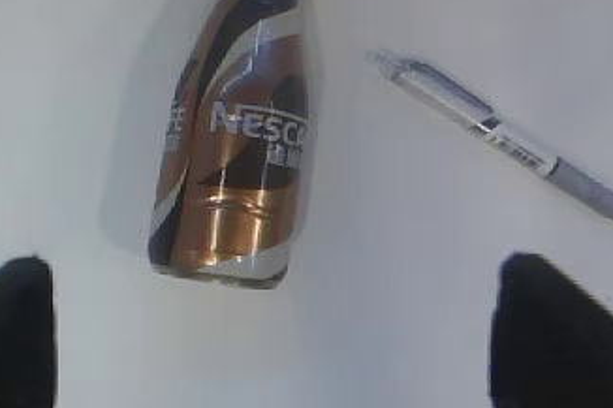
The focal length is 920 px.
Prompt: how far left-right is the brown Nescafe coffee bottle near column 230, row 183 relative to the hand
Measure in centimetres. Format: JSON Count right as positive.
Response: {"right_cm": -1.5}

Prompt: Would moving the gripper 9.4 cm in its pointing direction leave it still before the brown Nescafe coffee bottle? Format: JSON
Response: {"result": true}

